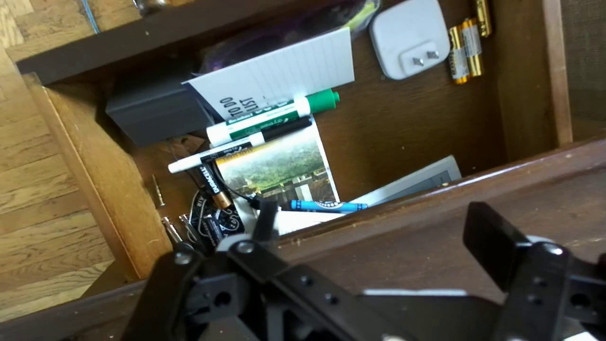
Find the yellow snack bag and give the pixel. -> I'd need a view that shows the yellow snack bag, and this one doesn't.
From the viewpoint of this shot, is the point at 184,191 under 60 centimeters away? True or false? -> True.
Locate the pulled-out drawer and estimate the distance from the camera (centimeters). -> 402,128, 33.2 centimeters
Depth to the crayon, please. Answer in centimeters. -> 33.9 centimeters.
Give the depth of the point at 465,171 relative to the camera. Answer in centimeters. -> 34.4 centimeters, roughly.
